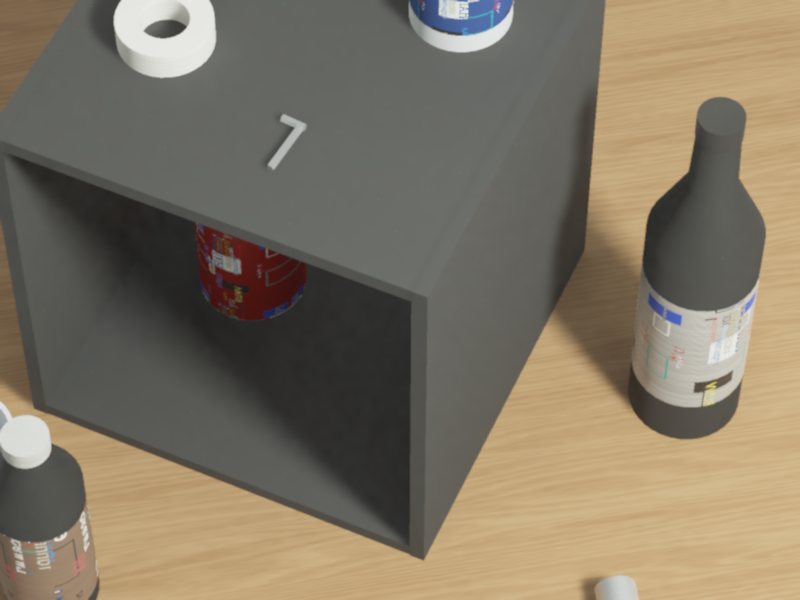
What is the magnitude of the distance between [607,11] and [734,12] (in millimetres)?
95

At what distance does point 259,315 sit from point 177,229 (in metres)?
0.10

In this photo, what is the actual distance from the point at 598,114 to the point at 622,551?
1.211ft

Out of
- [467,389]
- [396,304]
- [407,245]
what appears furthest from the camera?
[396,304]

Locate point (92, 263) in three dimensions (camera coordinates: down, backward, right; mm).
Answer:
(-25, -2066, -207)

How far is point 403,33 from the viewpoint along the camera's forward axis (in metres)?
1.89

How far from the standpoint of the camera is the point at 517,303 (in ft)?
6.61

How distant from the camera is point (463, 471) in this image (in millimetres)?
2039

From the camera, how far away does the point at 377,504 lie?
2032 mm

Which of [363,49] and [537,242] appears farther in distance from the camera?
[537,242]

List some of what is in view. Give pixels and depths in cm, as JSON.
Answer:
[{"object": "bottle", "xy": [43, 518], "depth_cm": 188.4}]

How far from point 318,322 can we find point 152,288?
119mm

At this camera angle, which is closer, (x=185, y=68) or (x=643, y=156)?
(x=185, y=68)

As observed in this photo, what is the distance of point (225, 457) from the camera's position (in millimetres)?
2053

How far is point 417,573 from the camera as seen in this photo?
2013mm

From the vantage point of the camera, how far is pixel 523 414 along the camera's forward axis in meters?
2.08

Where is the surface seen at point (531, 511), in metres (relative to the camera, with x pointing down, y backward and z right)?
(0.141, -2.041, 0.087)

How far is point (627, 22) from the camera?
2288mm
